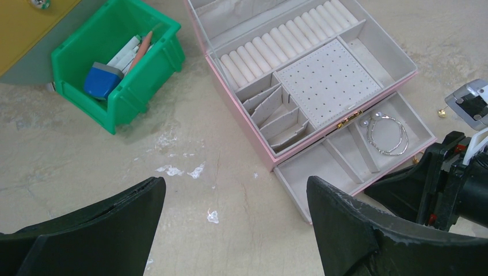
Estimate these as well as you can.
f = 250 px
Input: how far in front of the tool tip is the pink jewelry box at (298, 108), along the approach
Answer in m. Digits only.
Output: 0.158
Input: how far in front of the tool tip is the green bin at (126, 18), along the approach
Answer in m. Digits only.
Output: 0.326
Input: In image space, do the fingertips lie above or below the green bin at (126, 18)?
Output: Below
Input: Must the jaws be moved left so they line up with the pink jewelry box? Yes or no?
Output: No
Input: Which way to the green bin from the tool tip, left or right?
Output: left
